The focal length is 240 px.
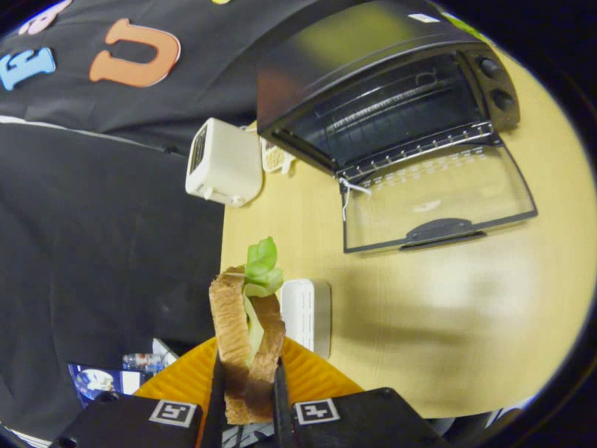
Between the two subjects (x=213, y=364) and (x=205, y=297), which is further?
(x=205, y=297)

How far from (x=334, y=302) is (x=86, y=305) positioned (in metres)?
0.958

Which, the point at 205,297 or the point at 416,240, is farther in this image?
the point at 205,297

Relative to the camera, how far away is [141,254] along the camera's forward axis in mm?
787

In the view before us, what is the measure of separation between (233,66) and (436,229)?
68.0 cm

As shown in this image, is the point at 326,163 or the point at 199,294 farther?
the point at 199,294

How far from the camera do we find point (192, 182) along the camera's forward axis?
0.470 m

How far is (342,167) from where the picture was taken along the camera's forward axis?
0.365 metres

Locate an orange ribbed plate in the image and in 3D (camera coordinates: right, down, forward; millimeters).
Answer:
(313, 377), at (11, 77, 86)

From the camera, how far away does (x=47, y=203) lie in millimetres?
505

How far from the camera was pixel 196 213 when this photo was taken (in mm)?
940

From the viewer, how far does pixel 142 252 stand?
789mm

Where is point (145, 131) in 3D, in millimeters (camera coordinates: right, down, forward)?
(-530, -411, 681)

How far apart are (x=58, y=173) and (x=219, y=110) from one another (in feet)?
2.216

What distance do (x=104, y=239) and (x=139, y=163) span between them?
37.2 cm

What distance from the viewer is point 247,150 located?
533 millimetres

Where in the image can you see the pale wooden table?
[473, 306]

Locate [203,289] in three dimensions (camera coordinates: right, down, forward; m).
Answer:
(-0.416, 0.335, 0.966)

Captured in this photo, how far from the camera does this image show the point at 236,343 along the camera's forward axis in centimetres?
10.1

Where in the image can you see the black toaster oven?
(383,99)
